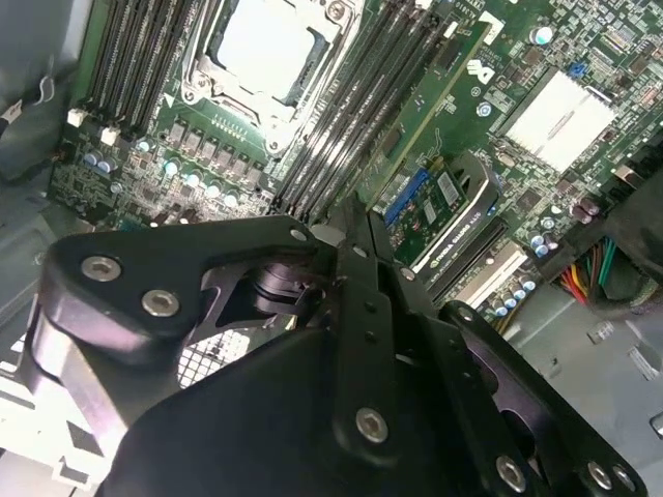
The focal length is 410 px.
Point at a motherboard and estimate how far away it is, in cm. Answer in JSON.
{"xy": [482, 121], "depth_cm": 23.7}
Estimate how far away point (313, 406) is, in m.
0.072
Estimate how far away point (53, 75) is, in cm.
22.7
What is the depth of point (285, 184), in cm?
26.3
